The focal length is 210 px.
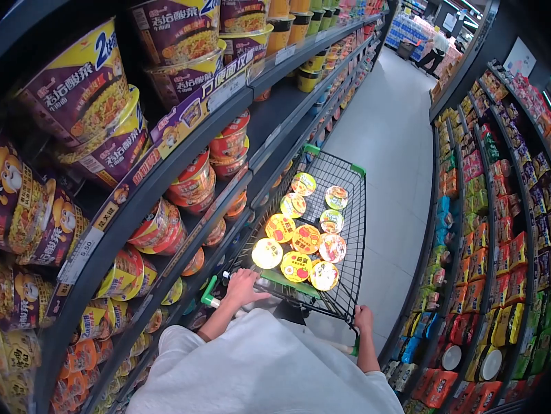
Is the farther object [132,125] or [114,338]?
[114,338]

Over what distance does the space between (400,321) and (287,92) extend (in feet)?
6.292

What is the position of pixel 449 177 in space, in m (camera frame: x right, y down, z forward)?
(1.971, -0.343, 1.761)

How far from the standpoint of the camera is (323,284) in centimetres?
89.1

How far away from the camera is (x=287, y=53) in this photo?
422mm

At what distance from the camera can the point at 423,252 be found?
5.382ft

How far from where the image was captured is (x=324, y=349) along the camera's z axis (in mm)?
393

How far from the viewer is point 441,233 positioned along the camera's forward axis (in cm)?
155.6

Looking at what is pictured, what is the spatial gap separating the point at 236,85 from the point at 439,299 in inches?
73.28

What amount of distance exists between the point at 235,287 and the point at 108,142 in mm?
501

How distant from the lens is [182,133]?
286 mm

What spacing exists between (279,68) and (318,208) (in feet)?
3.025

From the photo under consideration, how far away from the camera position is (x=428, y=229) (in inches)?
68.60

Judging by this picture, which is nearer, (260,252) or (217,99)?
(217,99)

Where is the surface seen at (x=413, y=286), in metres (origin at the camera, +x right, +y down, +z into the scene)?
(1.263, 0.696, 1.507)

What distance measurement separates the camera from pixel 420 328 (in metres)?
1.119

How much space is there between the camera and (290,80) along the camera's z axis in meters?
0.882

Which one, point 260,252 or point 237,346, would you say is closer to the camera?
point 237,346

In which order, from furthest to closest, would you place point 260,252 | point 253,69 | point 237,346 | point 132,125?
1. point 260,252
2. point 253,69
3. point 237,346
4. point 132,125

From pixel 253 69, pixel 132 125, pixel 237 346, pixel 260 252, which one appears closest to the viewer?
pixel 132 125

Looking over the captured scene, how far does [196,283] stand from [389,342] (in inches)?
63.84

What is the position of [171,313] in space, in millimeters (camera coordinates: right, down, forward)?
(-405, 421, 682)

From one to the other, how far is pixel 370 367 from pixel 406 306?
146.5 centimetres
